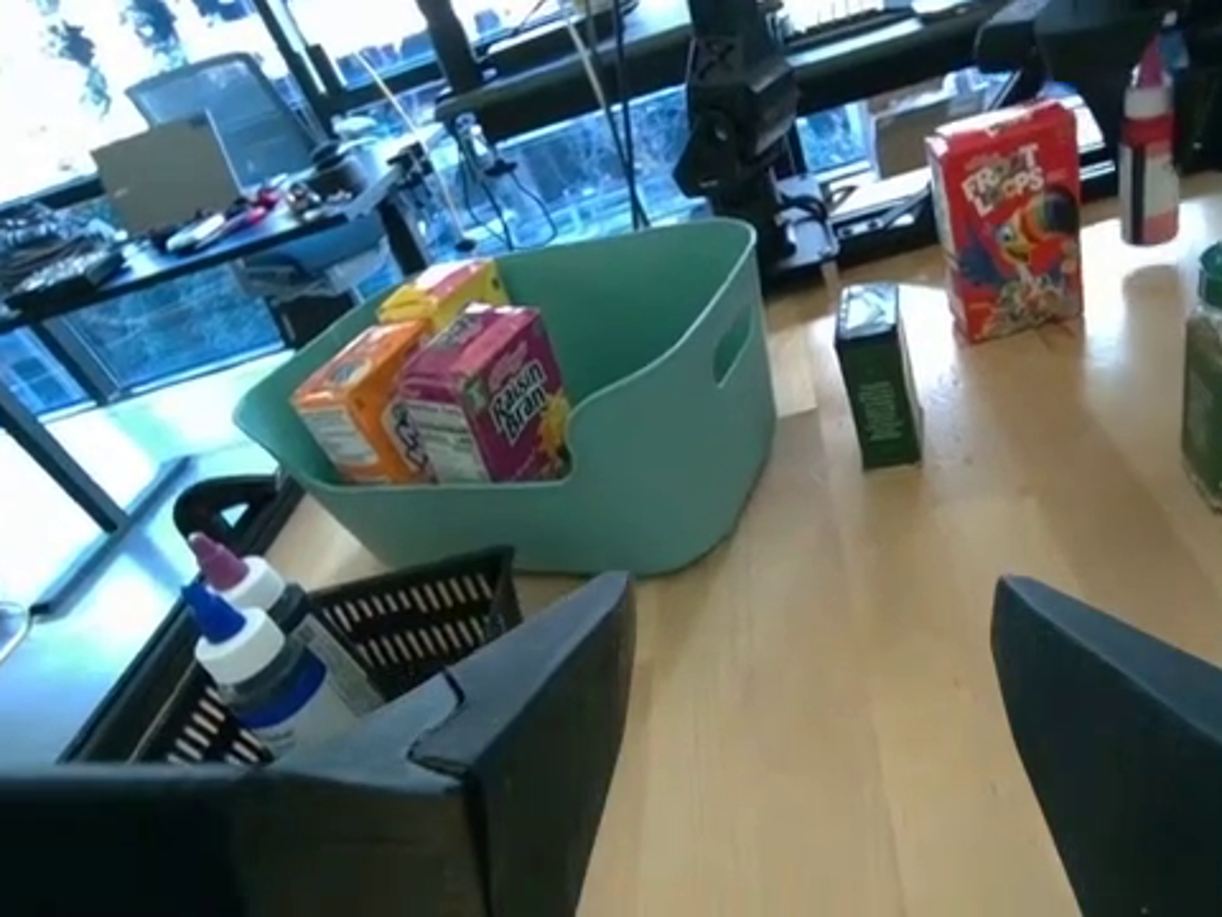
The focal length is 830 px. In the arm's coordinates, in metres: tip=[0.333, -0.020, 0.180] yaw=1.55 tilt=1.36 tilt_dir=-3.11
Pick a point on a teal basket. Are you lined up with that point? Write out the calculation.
Teal basket: at (675, 383)
Where the gripper would land, going straight down: below the picture
Offset right in the picture: about -0.057 m
Offset up in the picture: about 0.236 m
Picture right, in the arm's axes = (cos(yaw), sin(yaw)) = (cos(1.55), sin(1.55)) = (0.021, 1.000)
Picture up, in the arm's axes = (-sin(yaw), cos(yaw)) = (-1.000, 0.021)
Move = offset right * picture right + offset up * picture up = -0.057 * (0.021, 1.000) + 0.236 * (-1.000, 0.021) = (-0.237, -0.052) m
Target = tip + move = (0.333, -0.020) + (-0.237, -0.052) = (0.096, -0.072) m
Length of the move = sqrt((-0.237)^2 + (-0.052)^2) = 0.243 m
Lined up (within 0.02 m)? 0.243 >= 0.02, so no
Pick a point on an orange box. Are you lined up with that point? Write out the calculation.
Orange box: at (362, 406)
Where the gripper would land, going straight down: below the picture
Offset right in the picture: about -0.223 m
Offset up in the picture: about 0.282 m
Picture right, in the arm's axes = (cos(yaw), sin(yaw)) = (cos(1.55), sin(1.55)) = (0.021, 1.000)
Picture up, in the arm's axes = (-sin(yaw), cos(yaw)) = (-1.000, 0.021)
Move = offset right * picture right + offset up * picture up = -0.223 * (0.021, 1.000) + 0.282 * (-1.000, 0.021) = (-0.287, -0.217) m
Target = tip + move = (0.333, -0.020) + (-0.287, -0.217) = (0.046, -0.237) m
Length of the move = sqrt((-0.287)^2 + (-0.217)^2) = 0.360 m
Lined up (within 0.02 m)? 0.360 >= 0.02, so no
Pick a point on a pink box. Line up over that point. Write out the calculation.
Pink box: at (487, 419)
Where the gripper would land, going straight down: below the picture
Offset right in the picture: about -0.161 m
Offset up in the picture: about 0.273 m
Picture right, in the arm's axes = (cos(yaw), sin(yaw)) = (cos(1.55), sin(1.55)) = (0.021, 1.000)
Picture up, in the arm's axes = (-sin(yaw), cos(yaw)) = (-1.000, 0.021)
Move = offset right * picture right + offset up * picture up = -0.161 * (0.021, 1.000) + 0.273 * (-1.000, 0.021) = (-0.276, -0.155) m
Target = tip + move = (0.333, -0.020) + (-0.276, -0.155) = (0.057, -0.175) m
Length of the move = sqrt((-0.276)^2 + (-0.155)^2) = 0.317 m
Lined up before moving (within 0.02 m)? 0.317 >= 0.02, so no
